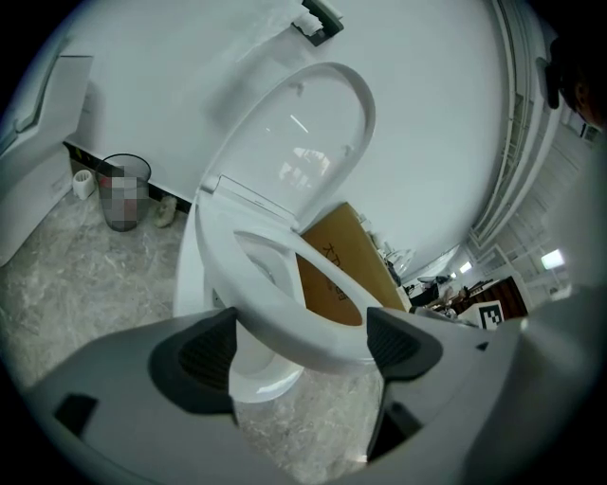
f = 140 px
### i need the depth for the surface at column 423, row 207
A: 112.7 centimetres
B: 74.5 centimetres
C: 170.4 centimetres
A

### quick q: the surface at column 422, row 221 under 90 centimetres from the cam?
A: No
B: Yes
A

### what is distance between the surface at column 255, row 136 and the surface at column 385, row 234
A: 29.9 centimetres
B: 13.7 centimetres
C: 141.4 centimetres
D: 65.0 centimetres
C

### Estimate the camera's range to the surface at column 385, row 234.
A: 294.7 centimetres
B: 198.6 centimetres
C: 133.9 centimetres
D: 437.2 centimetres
C

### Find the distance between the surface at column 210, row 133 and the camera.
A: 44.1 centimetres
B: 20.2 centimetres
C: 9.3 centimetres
A

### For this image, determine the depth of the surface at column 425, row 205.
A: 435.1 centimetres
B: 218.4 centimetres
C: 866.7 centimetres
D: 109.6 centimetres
D

